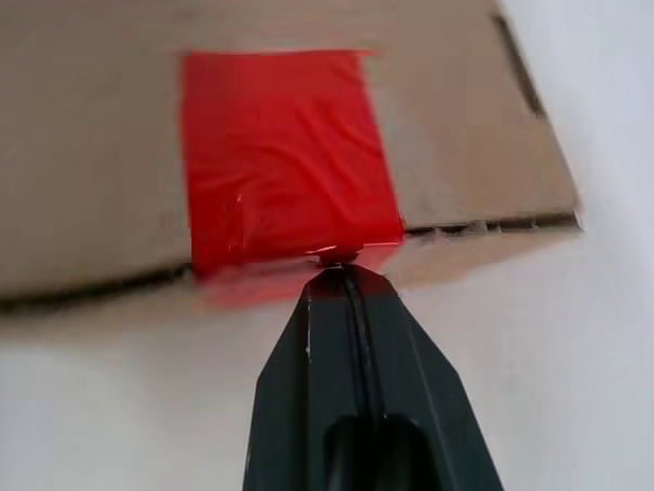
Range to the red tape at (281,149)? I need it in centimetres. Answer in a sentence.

In camera coordinates, the red tape at (281,149) has a depth of 8.8 cm.

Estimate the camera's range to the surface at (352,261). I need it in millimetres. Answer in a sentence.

The distance from the camera to the surface at (352,261) is 88 mm.

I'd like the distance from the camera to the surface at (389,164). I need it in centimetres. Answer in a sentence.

From the lens, the surface at (389,164) is about 9.6 cm away.

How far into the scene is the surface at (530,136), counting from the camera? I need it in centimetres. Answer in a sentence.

From where the picture was taken, the surface at (530,136) is about 10.6 cm away.

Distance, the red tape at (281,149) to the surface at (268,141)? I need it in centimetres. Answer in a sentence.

The direct distance between the red tape at (281,149) and the surface at (268,141) works out to 0.3 cm.

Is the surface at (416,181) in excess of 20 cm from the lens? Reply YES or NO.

NO

